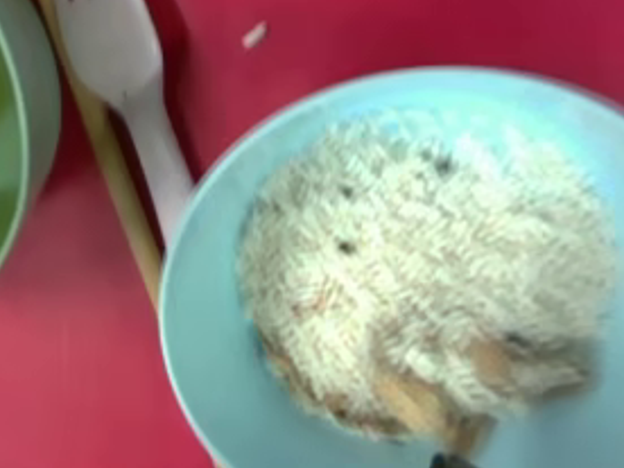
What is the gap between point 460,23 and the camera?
184 mm

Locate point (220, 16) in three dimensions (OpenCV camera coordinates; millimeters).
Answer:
(-24, -56, 188)

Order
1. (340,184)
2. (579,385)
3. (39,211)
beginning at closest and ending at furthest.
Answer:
1. (340,184)
2. (579,385)
3. (39,211)

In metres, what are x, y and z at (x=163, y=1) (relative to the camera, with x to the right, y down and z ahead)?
(-0.039, -0.061, 0.188)

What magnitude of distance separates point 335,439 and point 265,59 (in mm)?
101

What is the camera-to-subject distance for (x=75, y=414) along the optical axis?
0.24 m

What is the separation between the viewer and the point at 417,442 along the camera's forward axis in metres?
0.20

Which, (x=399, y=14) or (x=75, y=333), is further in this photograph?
(x=75, y=333)

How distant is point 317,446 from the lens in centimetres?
19.4

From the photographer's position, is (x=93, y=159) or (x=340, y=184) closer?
(x=340, y=184)

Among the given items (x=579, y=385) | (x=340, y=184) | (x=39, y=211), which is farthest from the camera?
(x=39, y=211)

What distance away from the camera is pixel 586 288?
187 millimetres

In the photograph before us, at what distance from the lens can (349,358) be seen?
19.0cm

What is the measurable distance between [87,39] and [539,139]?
4.42 inches

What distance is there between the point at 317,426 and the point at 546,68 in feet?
0.34

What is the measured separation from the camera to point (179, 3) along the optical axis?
0.19 meters

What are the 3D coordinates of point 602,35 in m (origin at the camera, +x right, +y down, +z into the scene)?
(0.066, -0.046, 0.183)

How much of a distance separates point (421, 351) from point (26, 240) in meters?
0.12

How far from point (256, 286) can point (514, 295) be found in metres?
0.06

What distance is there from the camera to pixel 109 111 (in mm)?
199

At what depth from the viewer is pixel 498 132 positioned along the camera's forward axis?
6.67 inches

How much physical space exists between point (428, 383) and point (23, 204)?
10.9 centimetres

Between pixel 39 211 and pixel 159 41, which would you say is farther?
pixel 39 211
